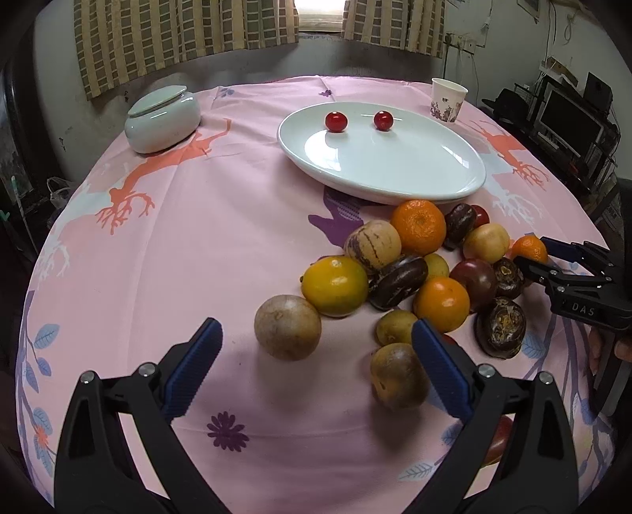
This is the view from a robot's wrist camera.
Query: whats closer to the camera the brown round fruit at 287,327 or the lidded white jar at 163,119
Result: brown round fruit
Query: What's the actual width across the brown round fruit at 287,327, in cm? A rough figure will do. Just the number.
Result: 4
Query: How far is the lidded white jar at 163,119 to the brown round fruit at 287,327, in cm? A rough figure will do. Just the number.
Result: 35
